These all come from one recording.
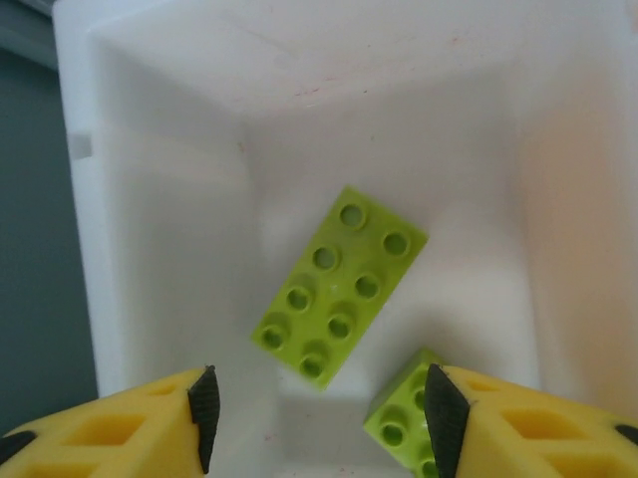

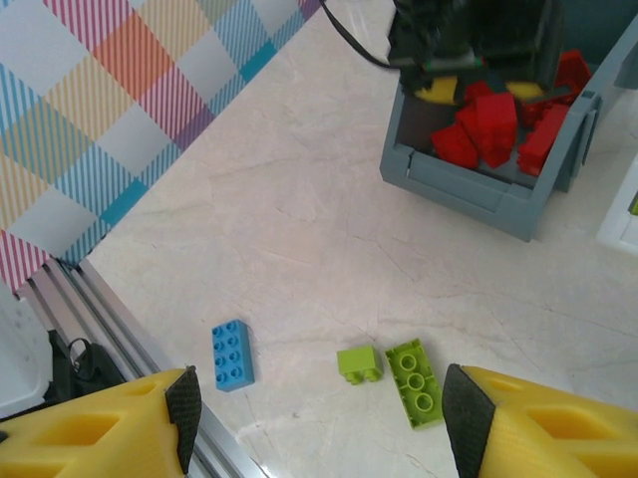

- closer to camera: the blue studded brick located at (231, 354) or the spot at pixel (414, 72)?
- the spot at pixel (414, 72)
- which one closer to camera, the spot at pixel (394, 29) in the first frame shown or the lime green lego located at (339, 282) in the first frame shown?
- the spot at pixel (394, 29) in the first frame shown
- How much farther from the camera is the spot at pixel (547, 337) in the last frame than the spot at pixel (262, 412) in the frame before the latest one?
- 15.0 centimeters
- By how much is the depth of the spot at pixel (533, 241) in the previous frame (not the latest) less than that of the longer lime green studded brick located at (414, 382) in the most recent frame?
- 18.4 centimeters
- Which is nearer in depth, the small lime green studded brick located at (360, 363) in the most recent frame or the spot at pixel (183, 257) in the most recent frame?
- the small lime green studded brick located at (360, 363) in the most recent frame
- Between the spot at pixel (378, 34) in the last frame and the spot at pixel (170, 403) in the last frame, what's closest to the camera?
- the spot at pixel (170, 403) in the last frame
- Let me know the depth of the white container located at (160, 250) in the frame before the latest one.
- ~11.1 centimeters
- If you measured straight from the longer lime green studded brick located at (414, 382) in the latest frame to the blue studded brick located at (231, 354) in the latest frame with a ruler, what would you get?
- ~17.5 centimeters
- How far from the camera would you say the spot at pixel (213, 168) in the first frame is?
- ~13.6 centimeters
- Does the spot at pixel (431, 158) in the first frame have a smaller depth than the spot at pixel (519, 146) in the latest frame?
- yes
